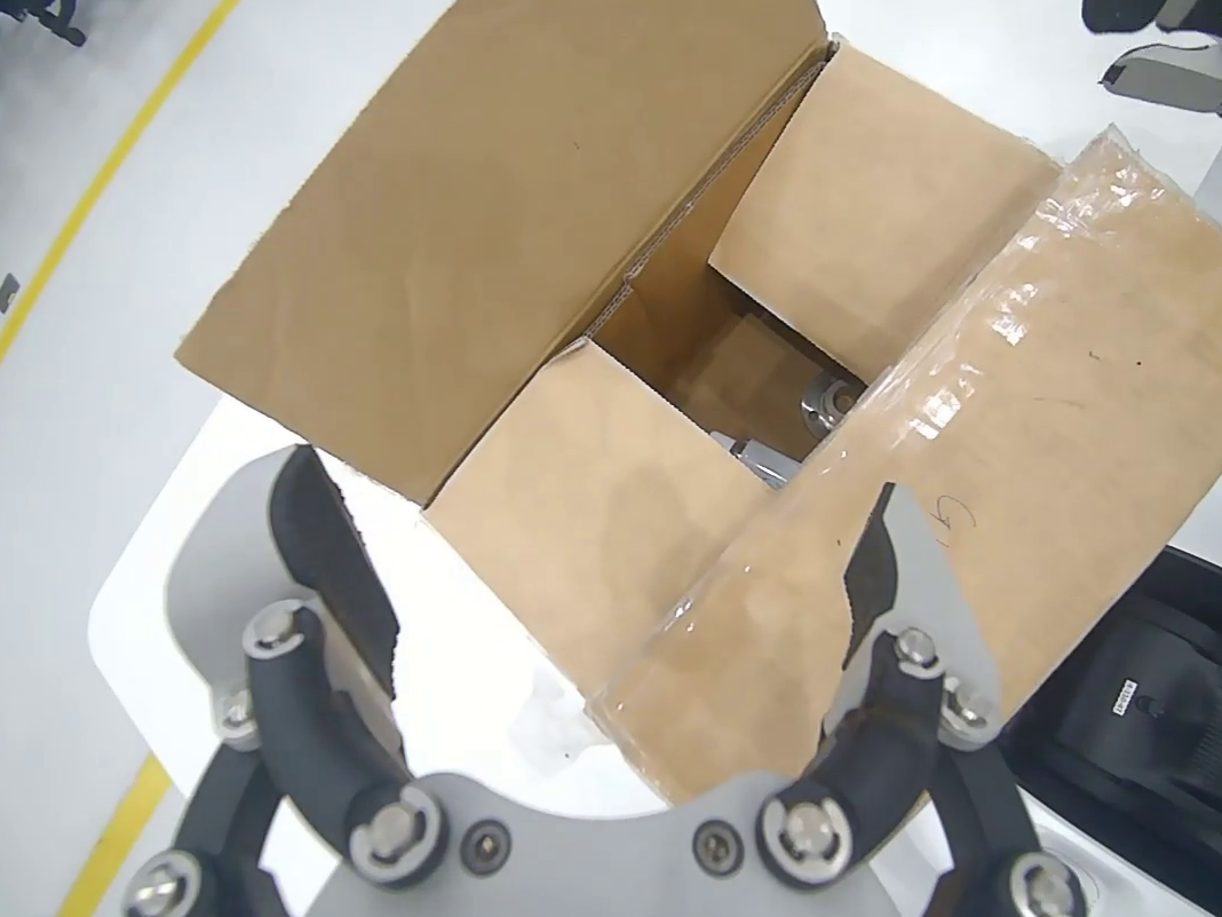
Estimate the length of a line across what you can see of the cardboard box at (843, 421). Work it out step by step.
True size ≈ 32.4 cm
Endpoints: (420, 45), (1080, 633)
Size in the image = √((1080 − 420)² + (633 − 45)²) = 884 px
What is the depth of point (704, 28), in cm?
23.2
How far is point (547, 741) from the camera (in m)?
0.40
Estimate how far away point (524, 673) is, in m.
0.41
